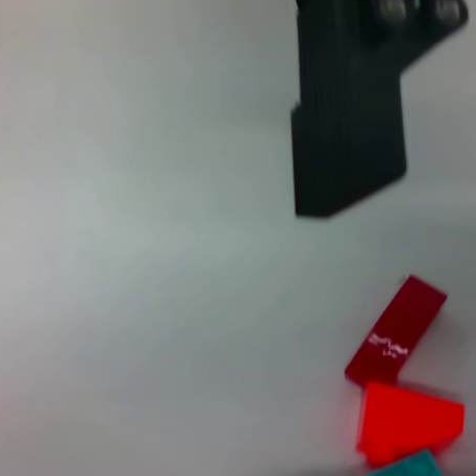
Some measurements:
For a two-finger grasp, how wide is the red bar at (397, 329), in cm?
Somewhere near 1.5cm.
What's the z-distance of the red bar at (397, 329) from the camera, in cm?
22.4cm.
